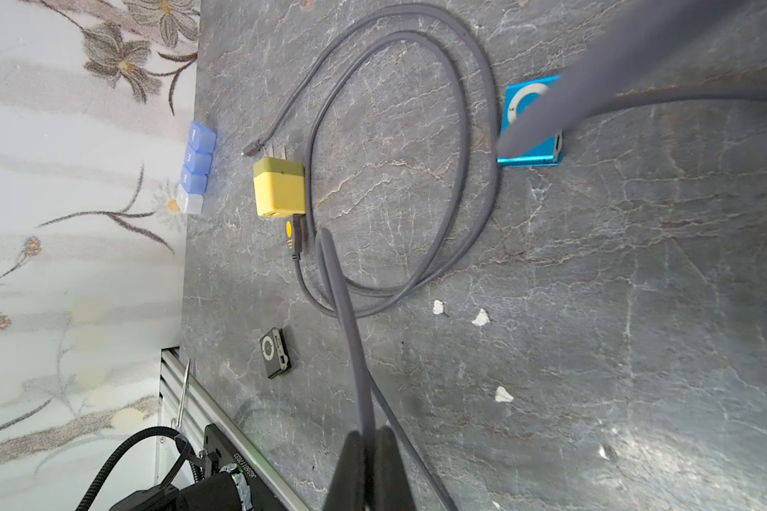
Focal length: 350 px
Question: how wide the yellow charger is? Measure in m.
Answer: 0.044 m

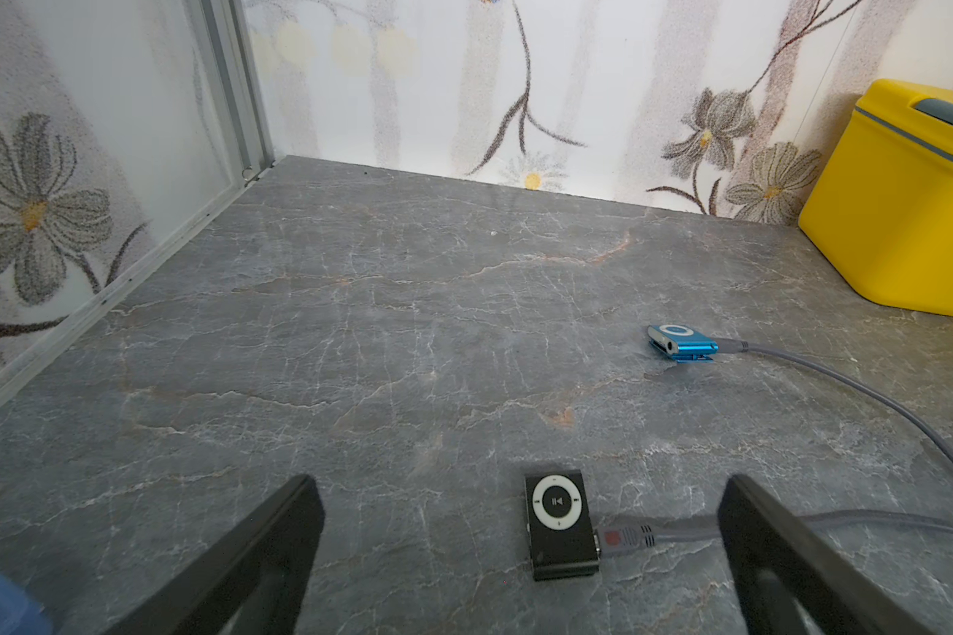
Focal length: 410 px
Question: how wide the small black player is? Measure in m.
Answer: 0.028 m

